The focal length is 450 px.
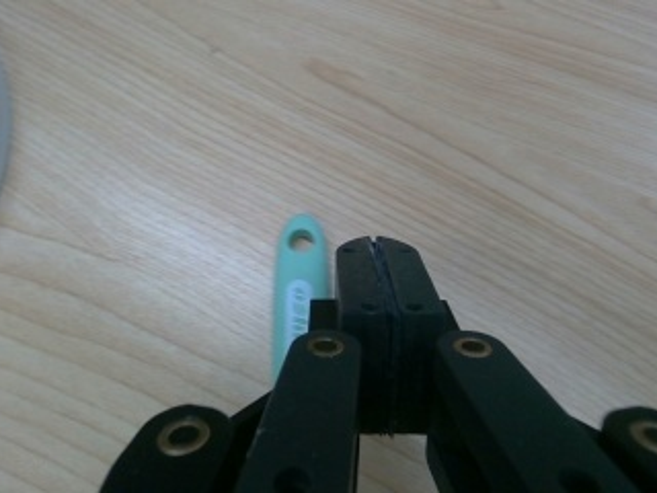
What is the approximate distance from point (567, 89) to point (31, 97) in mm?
191

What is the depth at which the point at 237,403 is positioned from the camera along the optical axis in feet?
0.393

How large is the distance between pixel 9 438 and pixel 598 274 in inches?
6.67

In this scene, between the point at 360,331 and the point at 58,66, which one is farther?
the point at 58,66

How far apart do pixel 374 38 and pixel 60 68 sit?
0.118m

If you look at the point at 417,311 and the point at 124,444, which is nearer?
the point at 417,311

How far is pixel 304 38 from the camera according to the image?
16.7cm

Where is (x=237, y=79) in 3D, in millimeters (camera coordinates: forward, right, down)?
(161, -33, -60)

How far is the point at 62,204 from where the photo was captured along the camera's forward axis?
0.146 metres

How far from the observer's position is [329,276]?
0.431ft

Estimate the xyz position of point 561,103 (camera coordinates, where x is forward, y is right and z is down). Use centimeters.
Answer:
(15.0, 8.0, -4.9)

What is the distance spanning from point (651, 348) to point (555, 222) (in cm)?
4.3

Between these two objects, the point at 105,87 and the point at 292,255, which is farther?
the point at 105,87

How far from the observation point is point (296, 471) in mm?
49

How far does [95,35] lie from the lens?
0.172m

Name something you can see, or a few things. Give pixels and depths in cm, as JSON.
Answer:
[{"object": "mint-green handle", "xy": [298, 288], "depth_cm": 12.5}]

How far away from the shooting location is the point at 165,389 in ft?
0.401

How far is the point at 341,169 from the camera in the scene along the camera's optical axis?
5.71 inches
